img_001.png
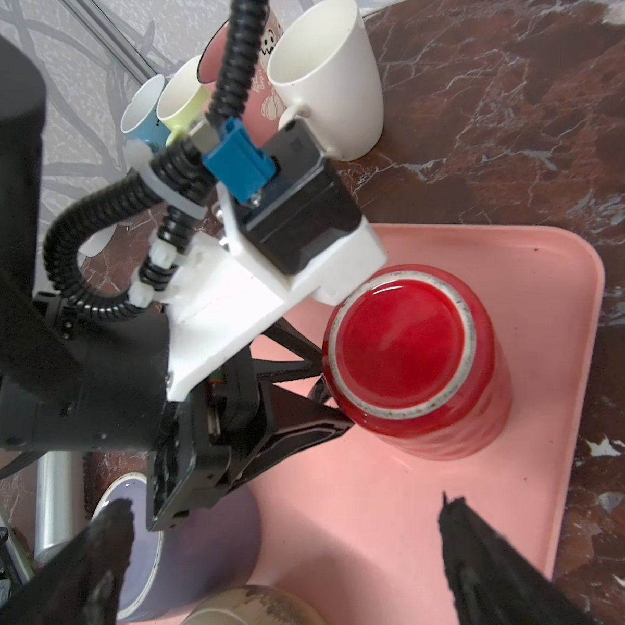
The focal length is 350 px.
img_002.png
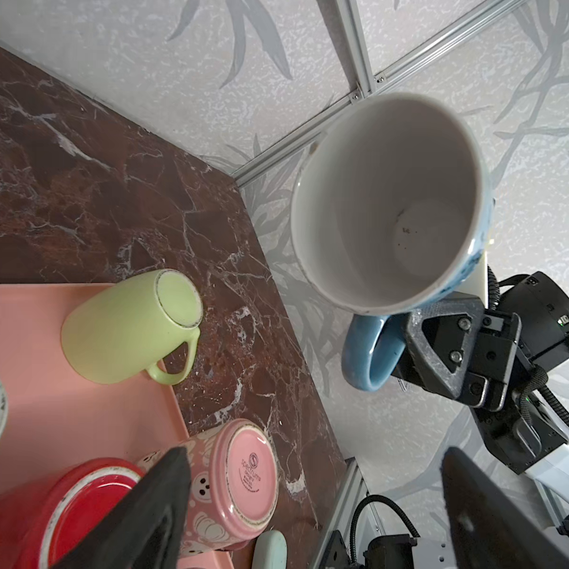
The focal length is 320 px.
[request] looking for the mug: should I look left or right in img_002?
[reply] left
